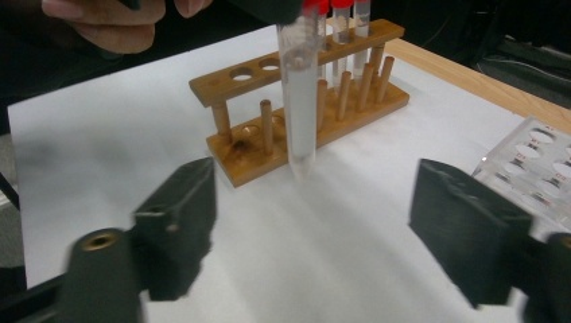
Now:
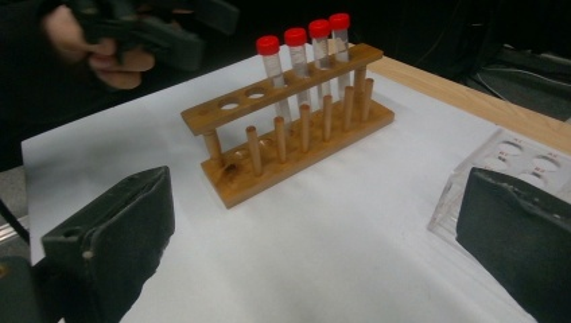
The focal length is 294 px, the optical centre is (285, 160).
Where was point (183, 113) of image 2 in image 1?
[192, 82]
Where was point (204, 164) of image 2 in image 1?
[210, 140]
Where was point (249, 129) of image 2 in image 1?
[264, 103]
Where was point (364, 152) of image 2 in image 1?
[378, 135]
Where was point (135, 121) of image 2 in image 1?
[133, 91]
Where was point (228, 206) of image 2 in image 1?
[235, 185]
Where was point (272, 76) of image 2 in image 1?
[290, 46]
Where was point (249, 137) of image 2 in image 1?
[263, 112]
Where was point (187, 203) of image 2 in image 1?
hidden
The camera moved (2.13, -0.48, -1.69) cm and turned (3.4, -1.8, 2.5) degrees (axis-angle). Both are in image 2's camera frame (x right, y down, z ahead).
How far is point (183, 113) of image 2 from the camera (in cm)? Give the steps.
Same point in image 1: (192, 82)
Lens distortion: small
Without the rotation = (192, 82) rotated by (-3.4, 1.8, -2.5) degrees = (200, 105)
Shift in x = 200 - 183 = 17 px
Pixels from centre = 200 - 285 = -85 px
Depth = (focal length · move right - pixels from centre · move ahead) / shift = (294 · 2.13 - (-85) · (-1.69)) / 17 = (626.22 - 143.65) / 17 = 482.57 / 17 = 28.4 cm
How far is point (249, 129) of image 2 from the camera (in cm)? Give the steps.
Same point in image 1: (264, 103)
Lens distortion: small
Without the rotation = (264, 103) rotated by (-3.4, 1.8, -2.5) degrees = (271, 122)
Shift in x = 271 - 249 = 22 px
Pixels from centre = 271 - 285 = -14 px
Depth = (focal length · move right - pixels from centre · move ahead) / shift = (294 · 2.13 - (-14) · (-1.69)) / 22 = (626.22 - 23.66) / 22 = 602.56 / 22 = 27.4 cm
